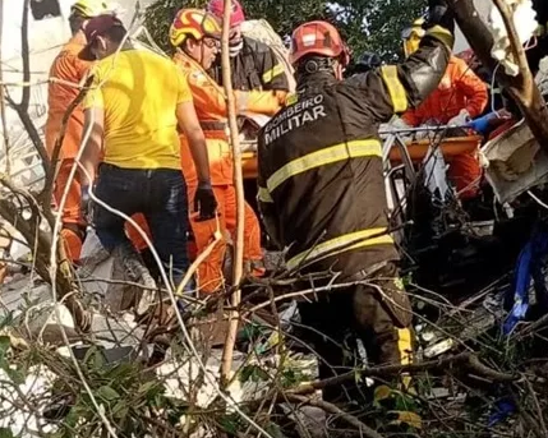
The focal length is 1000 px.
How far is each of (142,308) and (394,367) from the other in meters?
0.92

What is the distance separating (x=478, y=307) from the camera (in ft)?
14.1

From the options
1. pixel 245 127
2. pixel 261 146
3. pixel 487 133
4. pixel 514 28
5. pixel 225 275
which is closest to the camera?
pixel 514 28

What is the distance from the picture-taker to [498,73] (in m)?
2.85

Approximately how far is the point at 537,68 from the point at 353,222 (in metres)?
0.92

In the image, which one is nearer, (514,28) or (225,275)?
(514,28)

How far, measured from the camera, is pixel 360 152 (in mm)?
3619

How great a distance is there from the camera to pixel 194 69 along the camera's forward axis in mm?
5565

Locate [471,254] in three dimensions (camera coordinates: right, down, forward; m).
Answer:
(0.92, 0.17, 4.66)

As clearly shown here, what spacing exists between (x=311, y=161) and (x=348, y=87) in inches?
11.8

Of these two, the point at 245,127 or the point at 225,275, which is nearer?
the point at 225,275

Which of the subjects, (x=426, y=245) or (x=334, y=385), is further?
(x=426, y=245)

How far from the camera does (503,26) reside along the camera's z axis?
2654mm

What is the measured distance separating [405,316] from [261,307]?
913mm

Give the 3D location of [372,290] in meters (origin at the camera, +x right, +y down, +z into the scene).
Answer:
(0.34, 0.25, 3.49)

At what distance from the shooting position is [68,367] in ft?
7.38

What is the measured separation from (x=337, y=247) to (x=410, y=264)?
144 centimetres

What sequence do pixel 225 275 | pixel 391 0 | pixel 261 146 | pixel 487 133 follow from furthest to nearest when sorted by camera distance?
pixel 391 0 > pixel 487 133 > pixel 261 146 > pixel 225 275

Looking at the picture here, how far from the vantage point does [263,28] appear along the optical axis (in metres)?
7.36

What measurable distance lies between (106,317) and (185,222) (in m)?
2.24

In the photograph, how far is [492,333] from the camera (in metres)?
3.59

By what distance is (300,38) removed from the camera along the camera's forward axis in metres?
3.98

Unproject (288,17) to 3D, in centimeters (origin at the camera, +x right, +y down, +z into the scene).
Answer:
(20, -291, 1443)
